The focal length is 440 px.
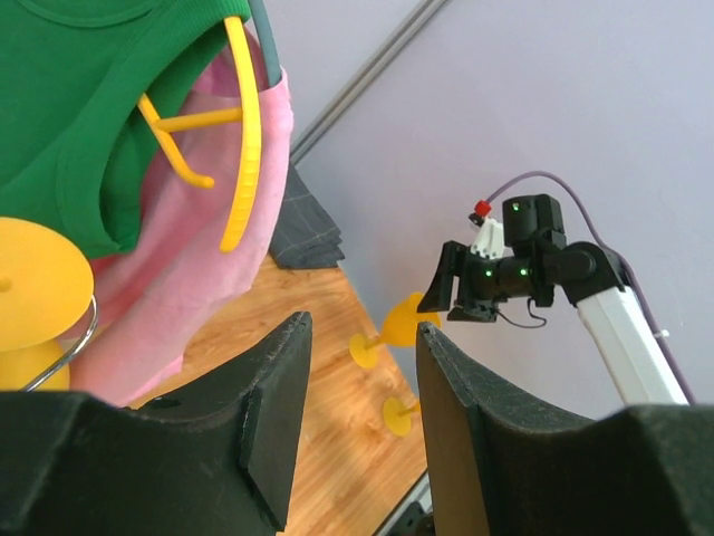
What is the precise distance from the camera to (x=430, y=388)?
112mm

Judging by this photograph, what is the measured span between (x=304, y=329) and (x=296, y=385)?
1.8 cm

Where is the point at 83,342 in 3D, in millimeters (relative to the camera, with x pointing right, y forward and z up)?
(-138, 212, -35)

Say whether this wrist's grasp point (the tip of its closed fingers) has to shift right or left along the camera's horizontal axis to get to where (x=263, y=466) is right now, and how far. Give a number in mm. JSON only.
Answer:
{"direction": "left", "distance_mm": 19}

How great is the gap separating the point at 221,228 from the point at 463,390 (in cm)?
19.9

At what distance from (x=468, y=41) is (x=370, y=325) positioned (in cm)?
56.9

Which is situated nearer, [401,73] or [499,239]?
[499,239]

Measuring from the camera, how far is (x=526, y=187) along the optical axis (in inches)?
29.78

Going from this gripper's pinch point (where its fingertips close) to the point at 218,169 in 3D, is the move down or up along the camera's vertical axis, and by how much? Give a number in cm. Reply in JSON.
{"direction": "up", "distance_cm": 7.7}

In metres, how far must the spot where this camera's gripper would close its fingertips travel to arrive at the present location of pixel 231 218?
0.10

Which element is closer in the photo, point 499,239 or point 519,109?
point 499,239

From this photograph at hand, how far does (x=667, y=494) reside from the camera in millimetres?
31

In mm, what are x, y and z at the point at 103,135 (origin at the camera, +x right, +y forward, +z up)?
(-139, 230, 73)

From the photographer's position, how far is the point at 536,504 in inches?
2.08

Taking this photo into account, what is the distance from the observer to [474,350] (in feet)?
2.83

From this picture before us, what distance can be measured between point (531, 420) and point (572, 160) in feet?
2.44

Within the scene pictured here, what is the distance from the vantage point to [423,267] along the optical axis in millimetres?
892

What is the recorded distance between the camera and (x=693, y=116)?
2.002ft

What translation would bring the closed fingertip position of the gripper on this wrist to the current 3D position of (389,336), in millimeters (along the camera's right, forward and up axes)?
(49, 655, -100)

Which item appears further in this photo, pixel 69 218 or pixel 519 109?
pixel 519 109

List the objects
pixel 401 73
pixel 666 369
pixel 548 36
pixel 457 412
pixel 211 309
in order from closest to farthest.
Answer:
pixel 457 412 → pixel 211 309 → pixel 666 369 → pixel 548 36 → pixel 401 73

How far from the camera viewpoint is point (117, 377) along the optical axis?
1.084 feet

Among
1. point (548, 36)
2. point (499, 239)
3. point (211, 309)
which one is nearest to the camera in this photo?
point (211, 309)

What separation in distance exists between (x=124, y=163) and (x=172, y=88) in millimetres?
60

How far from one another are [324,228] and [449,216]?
0.866ft

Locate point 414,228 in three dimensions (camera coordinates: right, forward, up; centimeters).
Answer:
(10.3, 88.9, 8.9)

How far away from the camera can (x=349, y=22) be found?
75.1 centimetres
